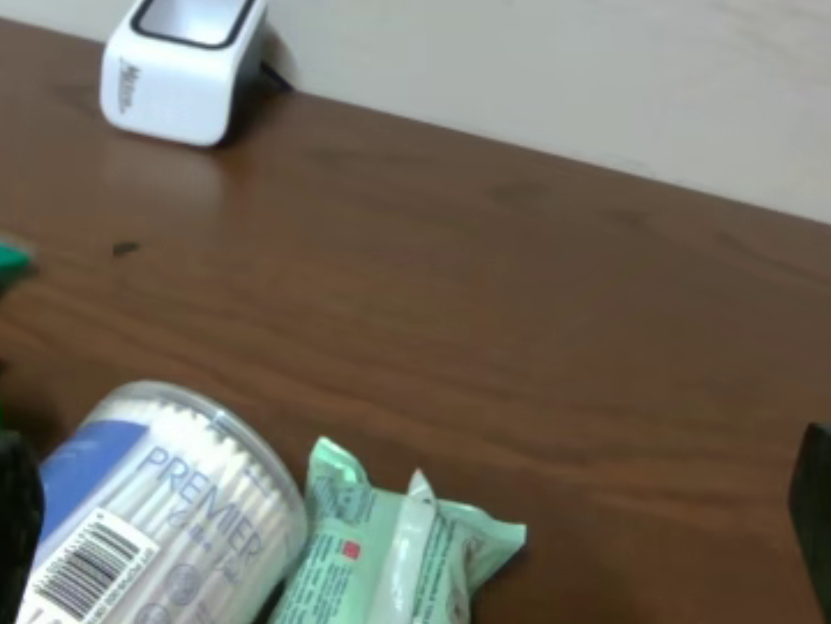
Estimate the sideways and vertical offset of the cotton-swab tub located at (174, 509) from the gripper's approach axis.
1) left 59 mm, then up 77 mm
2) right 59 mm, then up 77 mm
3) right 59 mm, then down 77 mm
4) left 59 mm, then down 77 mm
4
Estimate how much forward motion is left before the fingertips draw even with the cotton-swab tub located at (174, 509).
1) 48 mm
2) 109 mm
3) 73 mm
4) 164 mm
3
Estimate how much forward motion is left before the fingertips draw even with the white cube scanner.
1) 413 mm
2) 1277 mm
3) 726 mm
1
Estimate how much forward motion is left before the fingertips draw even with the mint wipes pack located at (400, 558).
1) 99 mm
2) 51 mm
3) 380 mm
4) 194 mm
1
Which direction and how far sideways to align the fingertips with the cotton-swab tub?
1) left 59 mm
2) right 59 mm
1
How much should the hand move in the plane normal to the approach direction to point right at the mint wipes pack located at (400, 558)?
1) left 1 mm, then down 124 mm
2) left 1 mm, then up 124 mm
1
